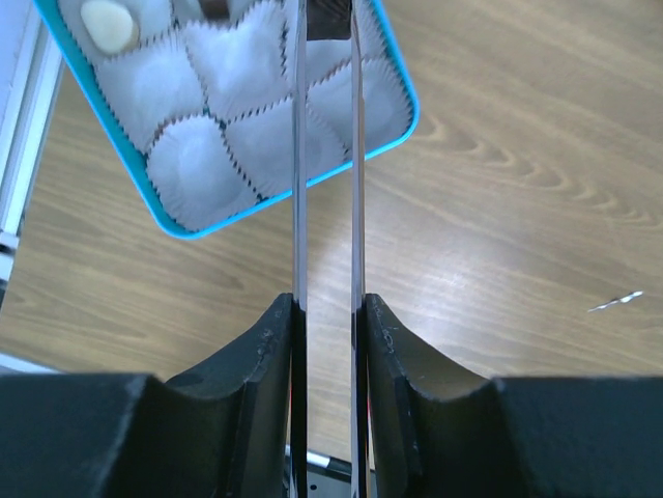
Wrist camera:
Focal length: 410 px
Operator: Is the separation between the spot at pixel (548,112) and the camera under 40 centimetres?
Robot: yes
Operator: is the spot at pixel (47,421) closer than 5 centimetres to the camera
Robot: yes
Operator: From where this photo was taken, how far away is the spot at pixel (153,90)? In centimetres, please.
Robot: 27.7 centimetres
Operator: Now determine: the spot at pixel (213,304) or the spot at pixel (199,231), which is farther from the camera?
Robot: the spot at pixel (213,304)
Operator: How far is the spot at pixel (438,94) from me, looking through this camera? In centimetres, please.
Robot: 30.5 centimetres
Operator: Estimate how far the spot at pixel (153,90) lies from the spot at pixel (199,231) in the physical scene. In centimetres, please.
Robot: 10.5 centimetres
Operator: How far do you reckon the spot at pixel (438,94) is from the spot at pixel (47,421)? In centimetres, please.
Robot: 32.0 centimetres
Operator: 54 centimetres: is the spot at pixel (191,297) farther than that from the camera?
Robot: no
